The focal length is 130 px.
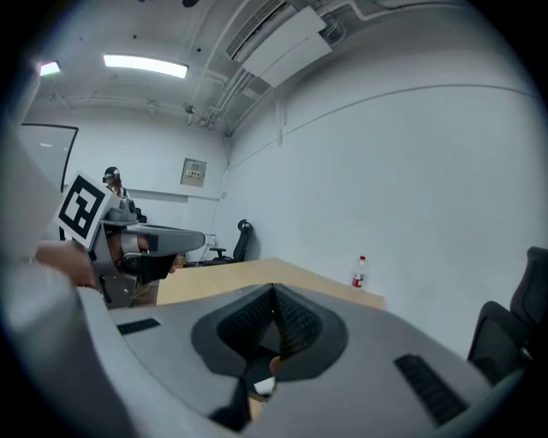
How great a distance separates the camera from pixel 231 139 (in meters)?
2.593

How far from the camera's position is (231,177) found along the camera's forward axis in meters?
2.397

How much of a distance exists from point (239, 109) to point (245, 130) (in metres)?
0.443

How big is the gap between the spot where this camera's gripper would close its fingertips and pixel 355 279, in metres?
0.813

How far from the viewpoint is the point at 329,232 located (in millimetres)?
896

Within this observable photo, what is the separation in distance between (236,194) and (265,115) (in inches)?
53.58

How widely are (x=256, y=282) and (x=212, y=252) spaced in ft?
7.136

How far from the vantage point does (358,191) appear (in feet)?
2.458

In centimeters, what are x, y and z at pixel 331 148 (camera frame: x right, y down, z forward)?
(44.5, -55.3, 89.9)

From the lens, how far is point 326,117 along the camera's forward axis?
3.049ft

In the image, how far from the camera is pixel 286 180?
4.158 ft

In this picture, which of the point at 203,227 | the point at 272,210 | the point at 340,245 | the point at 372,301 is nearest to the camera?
the point at 372,301

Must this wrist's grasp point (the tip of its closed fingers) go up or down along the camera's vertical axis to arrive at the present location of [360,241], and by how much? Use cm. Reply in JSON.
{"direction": "down", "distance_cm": 9.4}

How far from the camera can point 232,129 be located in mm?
2380

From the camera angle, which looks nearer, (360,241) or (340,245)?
(360,241)

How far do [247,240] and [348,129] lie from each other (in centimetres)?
144.0

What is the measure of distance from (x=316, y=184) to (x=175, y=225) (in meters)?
2.585

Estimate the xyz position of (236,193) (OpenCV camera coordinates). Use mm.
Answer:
(-659, -421, 2130)

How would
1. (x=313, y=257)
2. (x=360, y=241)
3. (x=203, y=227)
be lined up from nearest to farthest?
(x=360, y=241)
(x=313, y=257)
(x=203, y=227)

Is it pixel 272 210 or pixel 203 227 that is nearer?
pixel 272 210

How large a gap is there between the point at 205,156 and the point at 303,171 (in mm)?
2277

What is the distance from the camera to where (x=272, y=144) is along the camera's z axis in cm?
149.3

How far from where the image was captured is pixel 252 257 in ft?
5.395

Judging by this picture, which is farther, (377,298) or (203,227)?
(203,227)

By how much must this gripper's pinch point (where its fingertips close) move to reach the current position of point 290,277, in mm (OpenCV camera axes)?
(115, 366, 754)

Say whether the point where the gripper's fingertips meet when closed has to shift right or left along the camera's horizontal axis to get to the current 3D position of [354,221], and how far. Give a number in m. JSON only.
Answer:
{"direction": "right", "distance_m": 0.518}

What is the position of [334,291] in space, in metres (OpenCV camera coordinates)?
(0.359, 0.445, 0.686)
